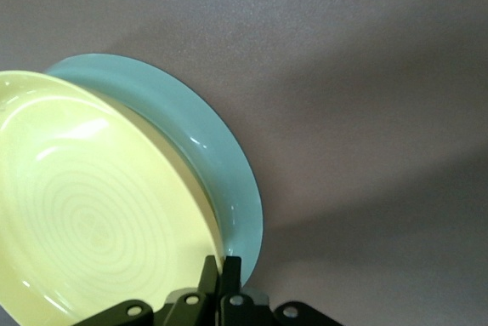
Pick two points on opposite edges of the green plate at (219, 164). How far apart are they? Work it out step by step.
Physical size ≈ 13.4 cm
Edges: (94, 53), (262, 233)
Size in the image = √((262 − 94)² + (233 − 53)²) = 246 px
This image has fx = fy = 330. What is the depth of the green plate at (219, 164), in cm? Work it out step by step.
Distance = focal length × physical size / size in the image = 330 × 13.4 / 246 = 18.0 cm
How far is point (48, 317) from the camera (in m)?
0.21
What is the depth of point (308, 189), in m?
0.17
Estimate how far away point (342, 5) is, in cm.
13.5
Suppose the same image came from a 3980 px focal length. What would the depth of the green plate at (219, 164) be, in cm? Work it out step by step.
Distance = focal length × physical size / size in the image = 3980 × 13.4 / 246 = 216.8 cm
